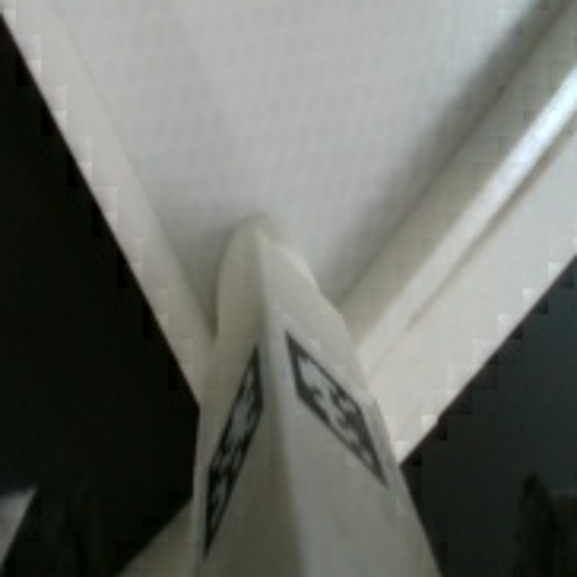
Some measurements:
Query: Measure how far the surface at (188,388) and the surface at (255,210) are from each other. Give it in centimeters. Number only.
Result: 4.5
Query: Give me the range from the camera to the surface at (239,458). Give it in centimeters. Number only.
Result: 8.1
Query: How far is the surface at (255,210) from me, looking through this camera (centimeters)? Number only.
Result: 17.7
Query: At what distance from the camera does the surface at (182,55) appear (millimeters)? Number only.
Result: 165
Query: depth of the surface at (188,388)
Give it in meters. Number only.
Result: 0.185
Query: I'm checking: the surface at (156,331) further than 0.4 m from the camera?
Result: No
